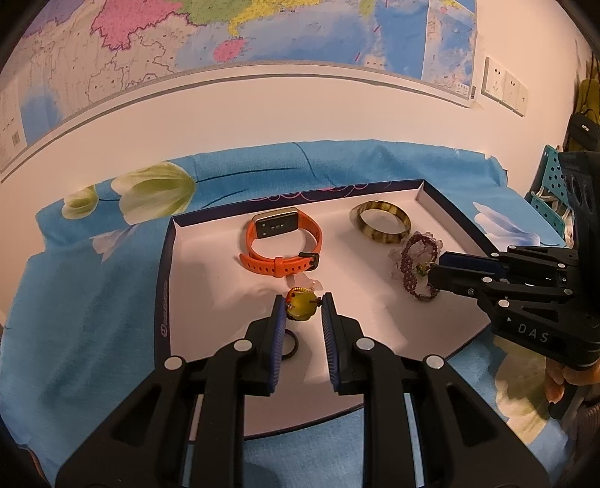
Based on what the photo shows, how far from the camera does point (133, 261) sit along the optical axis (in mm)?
183

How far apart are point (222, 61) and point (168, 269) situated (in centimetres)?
23.2

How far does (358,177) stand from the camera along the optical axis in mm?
317

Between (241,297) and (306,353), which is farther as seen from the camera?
(241,297)

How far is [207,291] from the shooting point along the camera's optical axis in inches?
6.66

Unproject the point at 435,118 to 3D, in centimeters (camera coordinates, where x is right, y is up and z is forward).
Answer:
(23.1, 21.4, 30.9)

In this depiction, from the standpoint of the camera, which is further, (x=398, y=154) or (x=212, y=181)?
(x=398, y=154)

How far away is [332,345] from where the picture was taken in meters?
0.08

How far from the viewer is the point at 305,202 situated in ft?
0.76

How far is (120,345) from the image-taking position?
0.404 feet

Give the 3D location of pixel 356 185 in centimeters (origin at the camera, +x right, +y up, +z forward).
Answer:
(5.9, 6.0, 23.8)

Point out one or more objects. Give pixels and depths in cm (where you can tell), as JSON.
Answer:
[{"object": "black ring", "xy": [289, 345]}, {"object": "mottled bangle", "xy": [381, 223]}, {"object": "teal perforated rack", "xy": [551, 195]}, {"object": "purple bead bracelet", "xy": [412, 262]}, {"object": "orange watch", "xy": [283, 244], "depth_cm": 21.0}, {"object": "yellow-green bead charm", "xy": [299, 305], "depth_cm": 12.4}]

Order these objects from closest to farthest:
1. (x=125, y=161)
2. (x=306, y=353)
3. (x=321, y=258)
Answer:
(x=306, y=353) → (x=321, y=258) → (x=125, y=161)

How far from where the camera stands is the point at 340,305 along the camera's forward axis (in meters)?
0.17

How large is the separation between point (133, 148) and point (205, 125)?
0.346 feet

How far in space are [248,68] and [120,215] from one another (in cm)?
25.7

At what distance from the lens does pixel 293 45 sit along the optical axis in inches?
7.86

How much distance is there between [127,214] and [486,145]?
71.0 cm
